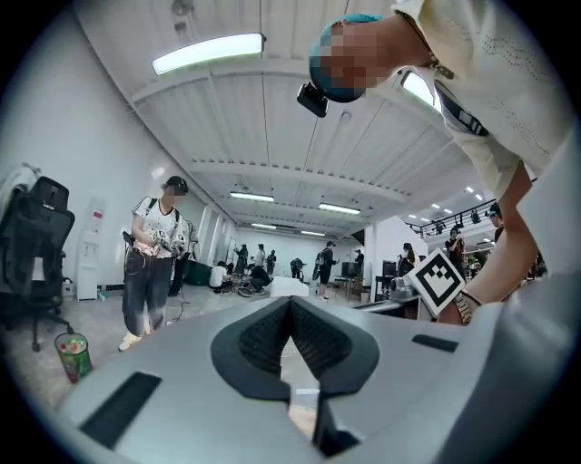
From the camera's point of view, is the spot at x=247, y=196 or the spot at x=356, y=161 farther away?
spot at x=247, y=196
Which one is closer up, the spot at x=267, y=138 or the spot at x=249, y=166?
spot at x=267, y=138
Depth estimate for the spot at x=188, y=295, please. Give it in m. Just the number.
2.53
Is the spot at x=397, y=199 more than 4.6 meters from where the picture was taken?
No
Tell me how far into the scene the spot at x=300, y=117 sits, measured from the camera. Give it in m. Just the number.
1.79
